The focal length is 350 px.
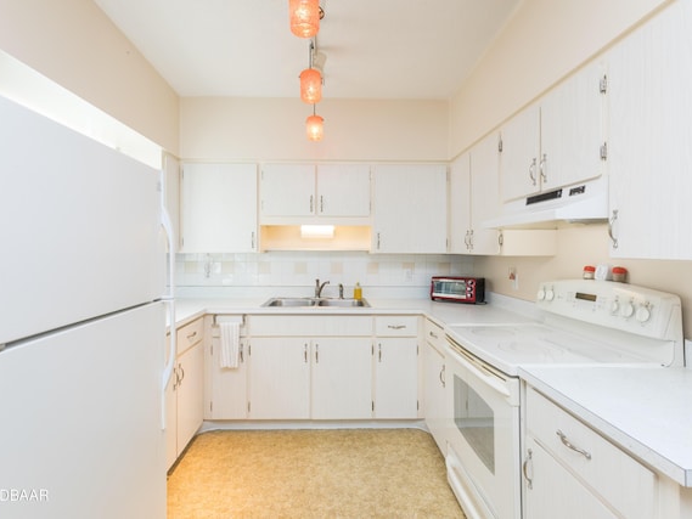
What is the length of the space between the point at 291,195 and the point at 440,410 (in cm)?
191

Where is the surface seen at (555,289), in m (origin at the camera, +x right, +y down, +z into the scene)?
(1.08, 0.16, 1.82)

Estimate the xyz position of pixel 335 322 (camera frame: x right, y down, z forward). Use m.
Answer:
(-0.08, 0.47, 2.57)

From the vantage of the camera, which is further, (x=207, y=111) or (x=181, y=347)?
(x=207, y=111)

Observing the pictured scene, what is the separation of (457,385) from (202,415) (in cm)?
183

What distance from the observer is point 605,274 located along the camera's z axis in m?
1.58

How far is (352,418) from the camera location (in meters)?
2.58

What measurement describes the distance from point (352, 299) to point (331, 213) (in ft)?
2.59

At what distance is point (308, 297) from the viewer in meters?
3.09

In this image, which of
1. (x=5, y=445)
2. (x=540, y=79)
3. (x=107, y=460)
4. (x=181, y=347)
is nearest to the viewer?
(x=5, y=445)

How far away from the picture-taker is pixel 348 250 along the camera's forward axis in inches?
120

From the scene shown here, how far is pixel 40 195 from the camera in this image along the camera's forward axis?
75 centimetres

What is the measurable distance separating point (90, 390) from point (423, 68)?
101 inches

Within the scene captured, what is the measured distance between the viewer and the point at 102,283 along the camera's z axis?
3.19ft

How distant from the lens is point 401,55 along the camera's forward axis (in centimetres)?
224

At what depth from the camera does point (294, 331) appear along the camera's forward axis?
2.57 metres

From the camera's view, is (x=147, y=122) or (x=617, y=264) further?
(x=147, y=122)

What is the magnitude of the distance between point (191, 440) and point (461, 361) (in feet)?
6.33

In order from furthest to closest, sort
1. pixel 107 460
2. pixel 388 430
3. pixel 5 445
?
pixel 388 430 > pixel 107 460 > pixel 5 445

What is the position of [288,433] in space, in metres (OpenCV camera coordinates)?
(-0.42, 1.28, 2.54)

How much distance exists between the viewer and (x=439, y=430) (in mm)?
2242

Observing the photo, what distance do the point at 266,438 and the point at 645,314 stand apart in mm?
2306

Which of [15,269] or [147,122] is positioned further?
[147,122]
